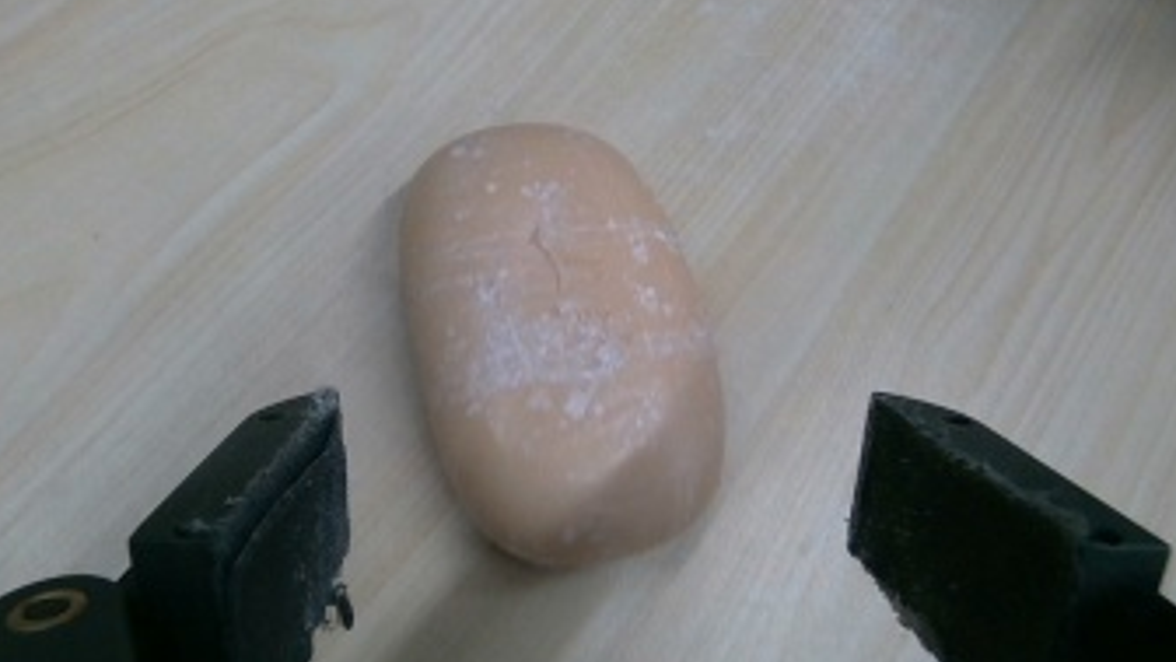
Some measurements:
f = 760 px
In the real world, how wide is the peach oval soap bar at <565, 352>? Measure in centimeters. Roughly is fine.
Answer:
5 cm
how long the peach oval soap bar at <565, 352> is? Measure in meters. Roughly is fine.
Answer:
0.09 m
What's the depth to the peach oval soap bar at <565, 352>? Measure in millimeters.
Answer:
133 mm
